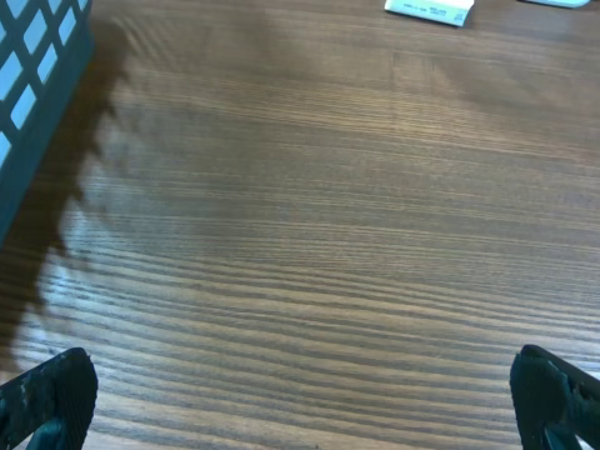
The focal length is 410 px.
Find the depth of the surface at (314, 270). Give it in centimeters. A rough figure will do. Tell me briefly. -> Relative to the camera, the surface at (314, 270) sits at a depth of 26 centimeters.
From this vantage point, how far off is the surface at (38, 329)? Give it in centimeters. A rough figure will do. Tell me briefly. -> Along the camera's viewing axis, the surface at (38, 329) is 23 centimeters out.
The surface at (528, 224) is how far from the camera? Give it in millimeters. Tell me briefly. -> The surface at (528, 224) sits 289 millimeters from the camera.
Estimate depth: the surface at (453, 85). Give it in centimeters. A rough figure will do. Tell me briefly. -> The depth of the surface at (453, 85) is 35 centimeters.
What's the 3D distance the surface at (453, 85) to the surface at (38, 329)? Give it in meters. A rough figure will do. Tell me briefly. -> The distance from the surface at (453, 85) to the surface at (38, 329) is 0.36 meters.
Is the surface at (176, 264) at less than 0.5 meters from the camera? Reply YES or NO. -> YES
